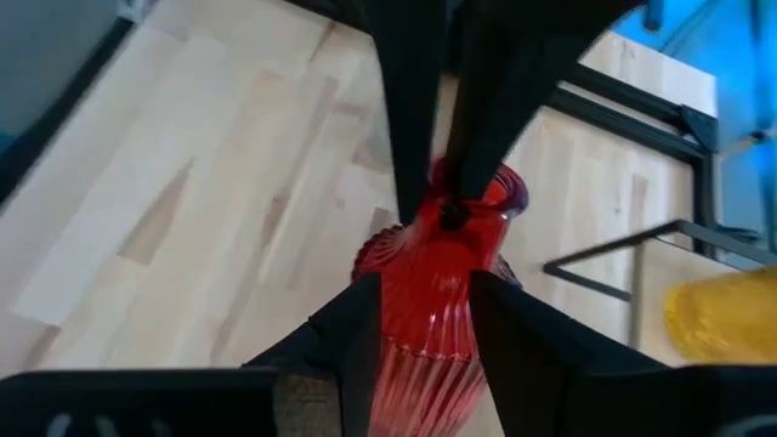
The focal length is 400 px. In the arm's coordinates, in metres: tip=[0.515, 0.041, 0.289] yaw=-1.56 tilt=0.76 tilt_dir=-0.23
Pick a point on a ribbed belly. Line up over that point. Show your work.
Ribbed belly: at (424, 302)
Going straight down, the gripper lands at: (434, 285)
Error right in the image ≈ -0.002 m
Error up in the image ≈ -0.005 m
Image right, in the arm's axes = (cos(yaw), sin(yaw)) = (cos(-1.56), sin(-1.56)) = (0.011, -1.000)
Image up, in the arm's axes = (-sin(yaw), cos(yaw)) = (1.000, 0.011)
Move = error right × image right + error up × image up = -0.002 × (0.011, -1.000) + (-0.005) × (1.000, 0.011) = (-0.005, 0.002) m
Target = tip + move = (0.515, 0.041) + (-0.005, 0.002) = (0.510, 0.043) m
Length of the move = √((-0.005)² + 0.002²) = 0.005 m
Lined up before the move (within 0.02 m)? 0.005 < 0.02, so yes
